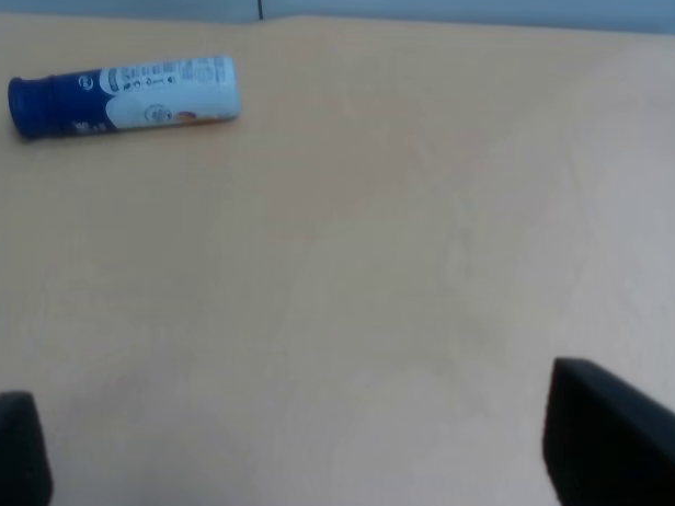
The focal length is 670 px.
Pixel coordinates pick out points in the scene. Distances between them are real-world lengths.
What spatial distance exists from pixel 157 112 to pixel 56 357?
0.213 meters

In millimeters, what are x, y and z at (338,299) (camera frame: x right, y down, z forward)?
(0, 32, 462)

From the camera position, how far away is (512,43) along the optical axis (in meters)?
0.641

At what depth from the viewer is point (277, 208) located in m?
0.514

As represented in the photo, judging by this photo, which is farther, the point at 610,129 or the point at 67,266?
the point at 610,129

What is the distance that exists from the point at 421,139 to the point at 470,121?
0.160ft

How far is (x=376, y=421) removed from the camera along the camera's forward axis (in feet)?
1.338

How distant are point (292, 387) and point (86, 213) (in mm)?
216

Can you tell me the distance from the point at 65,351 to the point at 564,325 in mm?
328

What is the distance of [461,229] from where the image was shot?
1.645ft

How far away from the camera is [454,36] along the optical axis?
647 millimetres

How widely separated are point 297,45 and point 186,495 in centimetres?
42.4

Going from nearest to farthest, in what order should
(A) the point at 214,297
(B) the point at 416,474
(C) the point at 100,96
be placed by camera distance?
(B) the point at 416,474 < (A) the point at 214,297 < (C) the point at 100,96

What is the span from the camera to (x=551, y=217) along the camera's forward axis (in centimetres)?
50.8

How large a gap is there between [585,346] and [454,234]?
0.397 ft

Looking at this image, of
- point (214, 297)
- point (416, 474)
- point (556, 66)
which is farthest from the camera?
point (556, 66)

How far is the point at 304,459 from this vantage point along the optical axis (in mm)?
393

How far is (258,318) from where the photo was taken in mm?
453

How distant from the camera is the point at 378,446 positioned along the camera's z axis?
39.8 cm

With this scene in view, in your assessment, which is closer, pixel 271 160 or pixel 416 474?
pixel 416 474

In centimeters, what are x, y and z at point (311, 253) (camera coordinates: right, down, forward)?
(-1.9, 0.0, 48.7)

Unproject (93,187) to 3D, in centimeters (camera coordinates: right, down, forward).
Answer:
(-18.8, -5.0, 52.6)
